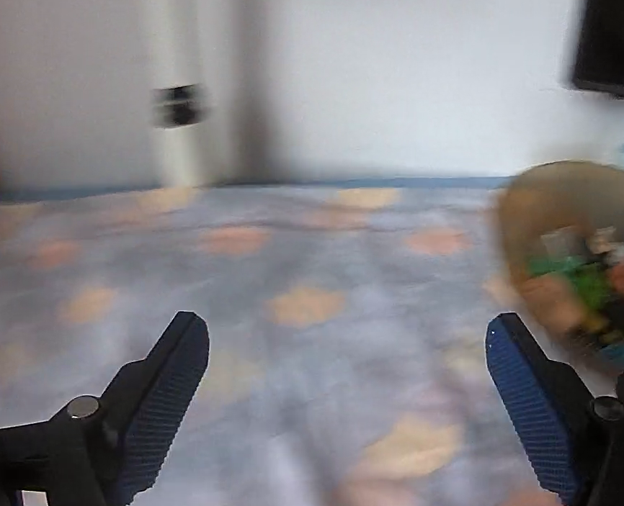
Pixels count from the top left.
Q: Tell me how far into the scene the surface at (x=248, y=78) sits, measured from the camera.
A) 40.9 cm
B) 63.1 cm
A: A
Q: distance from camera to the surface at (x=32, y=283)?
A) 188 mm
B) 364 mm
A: B
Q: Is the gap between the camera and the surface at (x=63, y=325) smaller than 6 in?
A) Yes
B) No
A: B
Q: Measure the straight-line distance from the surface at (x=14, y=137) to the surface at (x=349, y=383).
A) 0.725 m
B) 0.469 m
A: B
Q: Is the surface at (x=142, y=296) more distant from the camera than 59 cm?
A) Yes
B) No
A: B
